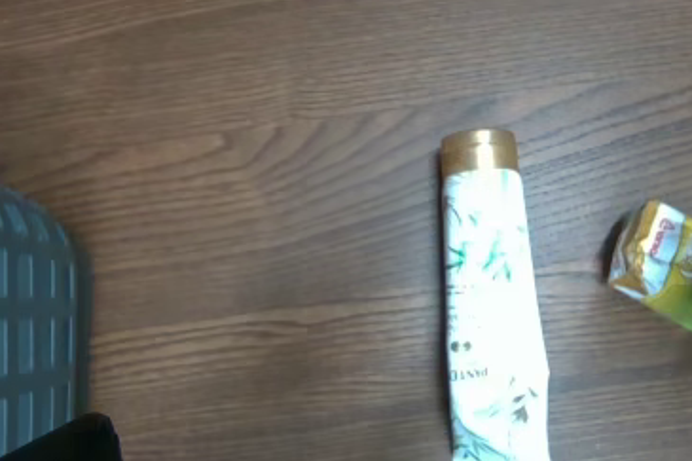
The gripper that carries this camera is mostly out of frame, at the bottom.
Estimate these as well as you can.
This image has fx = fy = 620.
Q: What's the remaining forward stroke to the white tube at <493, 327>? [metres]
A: The white tube at <493, 327>: 0.225 m.
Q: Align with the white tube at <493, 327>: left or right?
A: Looks like right.
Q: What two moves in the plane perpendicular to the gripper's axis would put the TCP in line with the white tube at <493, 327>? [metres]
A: You'd move 0.036 m right and 0.133 m down.
